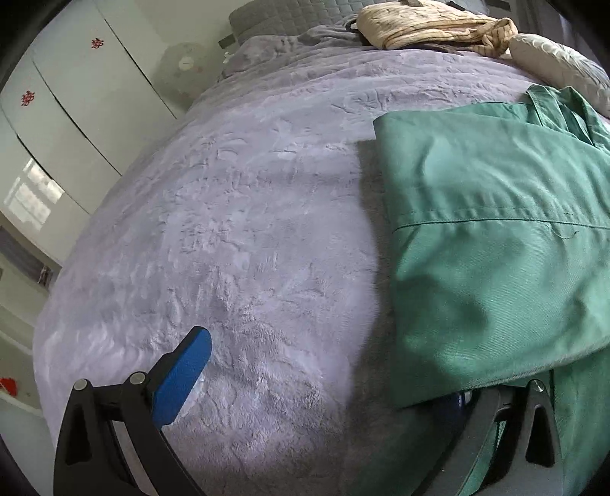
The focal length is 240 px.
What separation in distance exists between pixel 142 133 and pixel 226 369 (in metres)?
1.470

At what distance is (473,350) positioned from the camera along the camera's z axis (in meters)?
0.068

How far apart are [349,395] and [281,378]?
3.6 cm

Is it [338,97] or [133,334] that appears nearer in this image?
[133,334]

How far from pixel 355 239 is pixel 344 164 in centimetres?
7.7

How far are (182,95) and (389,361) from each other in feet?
5.714

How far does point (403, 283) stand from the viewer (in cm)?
10.3

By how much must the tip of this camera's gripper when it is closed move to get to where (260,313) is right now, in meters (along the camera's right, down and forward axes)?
(-0.028, -0.003, 0.005)

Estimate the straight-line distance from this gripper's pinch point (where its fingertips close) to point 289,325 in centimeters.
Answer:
1.1

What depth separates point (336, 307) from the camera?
0.123 meters

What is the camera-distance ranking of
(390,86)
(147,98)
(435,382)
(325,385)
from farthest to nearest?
(147,98) → (390,86) → (325,385) → (435,382)

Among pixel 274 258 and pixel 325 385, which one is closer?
pixel 325 385

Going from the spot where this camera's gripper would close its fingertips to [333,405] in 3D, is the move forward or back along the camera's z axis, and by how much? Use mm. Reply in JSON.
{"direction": "back", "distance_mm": 35}

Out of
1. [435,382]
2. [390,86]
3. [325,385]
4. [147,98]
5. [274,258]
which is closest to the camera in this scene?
[435,382]

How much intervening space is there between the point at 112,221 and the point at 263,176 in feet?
1.292

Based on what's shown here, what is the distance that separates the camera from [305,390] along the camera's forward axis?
0.340 ft

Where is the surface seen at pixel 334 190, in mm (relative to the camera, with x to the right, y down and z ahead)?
(20, -52, 169)

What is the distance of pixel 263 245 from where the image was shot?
16.3 cm

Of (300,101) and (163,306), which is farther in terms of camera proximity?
(300,101)

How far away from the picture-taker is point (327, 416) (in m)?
0.093

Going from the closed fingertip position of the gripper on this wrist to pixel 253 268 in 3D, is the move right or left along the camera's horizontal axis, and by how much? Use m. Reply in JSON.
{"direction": "left", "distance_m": 0.036}

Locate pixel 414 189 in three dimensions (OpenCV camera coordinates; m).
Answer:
(0.063, -0.041, 0.122)

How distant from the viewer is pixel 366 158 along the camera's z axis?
177mm

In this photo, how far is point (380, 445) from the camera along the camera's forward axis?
3.03 inches

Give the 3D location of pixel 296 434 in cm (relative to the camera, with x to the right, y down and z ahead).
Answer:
(-0.5, 8.6, 9.2)

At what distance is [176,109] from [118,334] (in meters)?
1.590

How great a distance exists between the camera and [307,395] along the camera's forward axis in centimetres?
10.2
